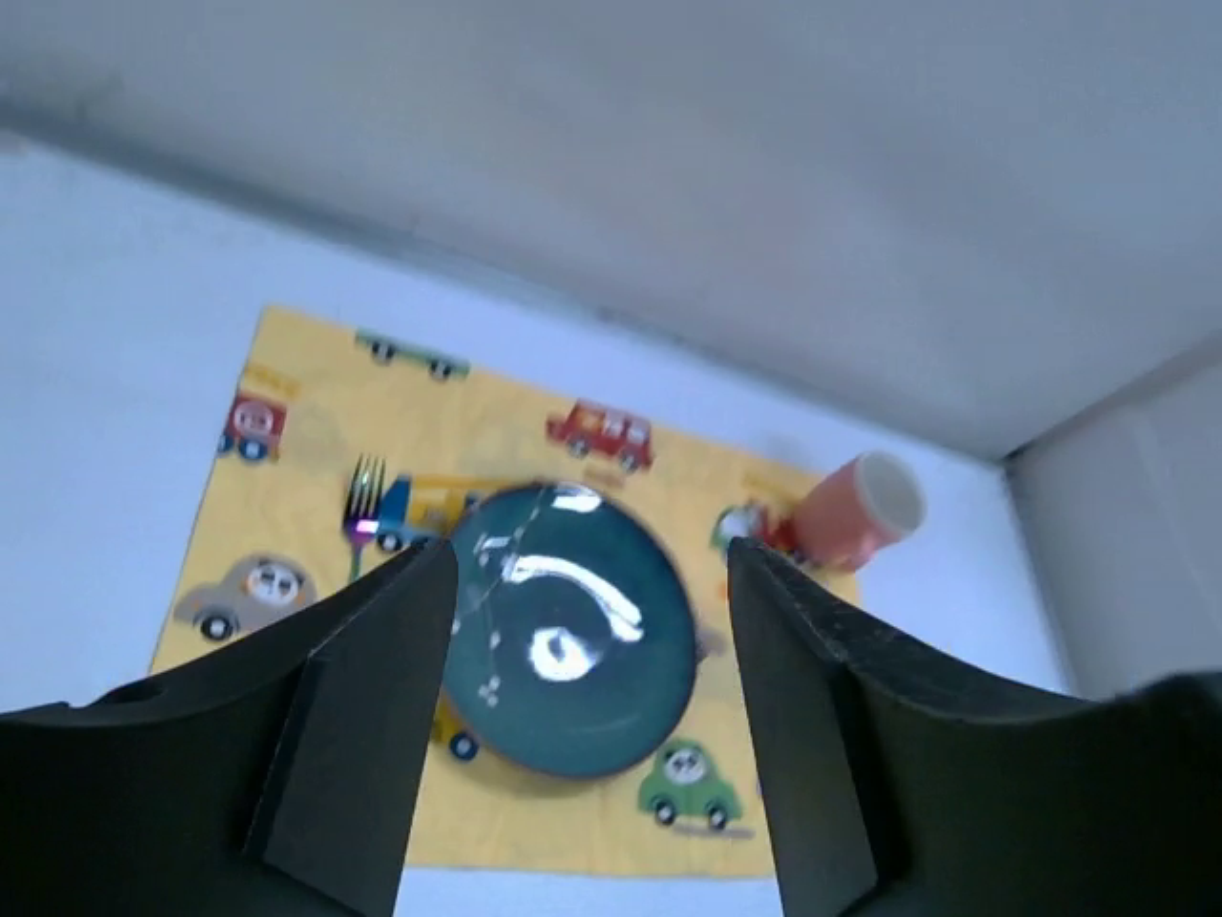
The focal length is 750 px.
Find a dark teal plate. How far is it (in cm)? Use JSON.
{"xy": [569, 663], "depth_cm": 53.4}
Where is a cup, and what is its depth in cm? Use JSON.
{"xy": [867, 505], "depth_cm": 62.5}
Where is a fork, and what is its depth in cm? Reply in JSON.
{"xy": [363, 507], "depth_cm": 51.6}
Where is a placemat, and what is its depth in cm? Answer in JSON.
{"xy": [329, 392], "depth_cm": 54.2}
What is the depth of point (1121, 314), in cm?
76.1
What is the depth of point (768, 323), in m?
0.756
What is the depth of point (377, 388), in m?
0.564
